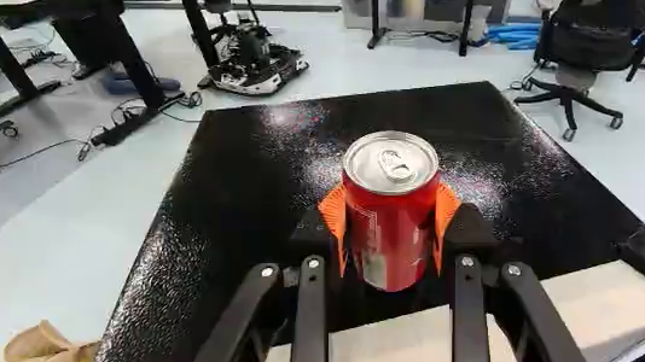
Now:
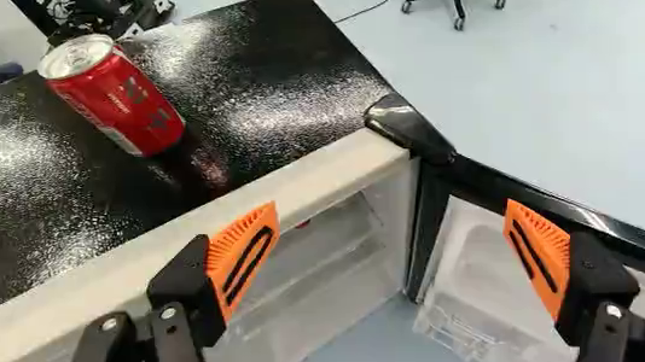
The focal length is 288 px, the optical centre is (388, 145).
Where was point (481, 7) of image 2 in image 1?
[592, 123]
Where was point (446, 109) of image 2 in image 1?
hidden
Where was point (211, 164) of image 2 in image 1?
hidden
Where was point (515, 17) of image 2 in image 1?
[630, 138]
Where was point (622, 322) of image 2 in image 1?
on the gripper
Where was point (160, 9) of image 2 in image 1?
[298, 67]
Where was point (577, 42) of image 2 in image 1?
out of view
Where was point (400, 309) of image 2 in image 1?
out of view
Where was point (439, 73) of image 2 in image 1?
hidden
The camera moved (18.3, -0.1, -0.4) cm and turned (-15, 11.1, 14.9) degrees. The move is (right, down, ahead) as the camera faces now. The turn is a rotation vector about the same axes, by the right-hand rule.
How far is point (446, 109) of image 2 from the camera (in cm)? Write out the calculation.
Match in image 1: hidden, so can't triangulate
Depth by eye ≈ 139.2 cm
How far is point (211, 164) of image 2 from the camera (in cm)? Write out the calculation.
Match in image 1: hidden, so can't triangulate
Depth by eye ≈ 27.8 cm
